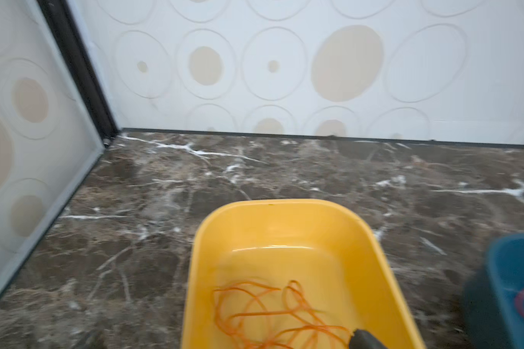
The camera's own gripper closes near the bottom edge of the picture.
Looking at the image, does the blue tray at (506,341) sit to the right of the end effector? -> Yes.
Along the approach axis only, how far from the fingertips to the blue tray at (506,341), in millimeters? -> Around 53 mm.
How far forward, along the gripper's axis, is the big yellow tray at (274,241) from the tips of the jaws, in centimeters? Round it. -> Around 18 cm.
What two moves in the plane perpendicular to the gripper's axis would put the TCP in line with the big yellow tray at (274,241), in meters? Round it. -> Right: 0.05 m / down: 0.08 m.
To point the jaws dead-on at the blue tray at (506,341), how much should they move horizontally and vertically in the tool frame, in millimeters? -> Right: 193 mm / down: 74 mm.
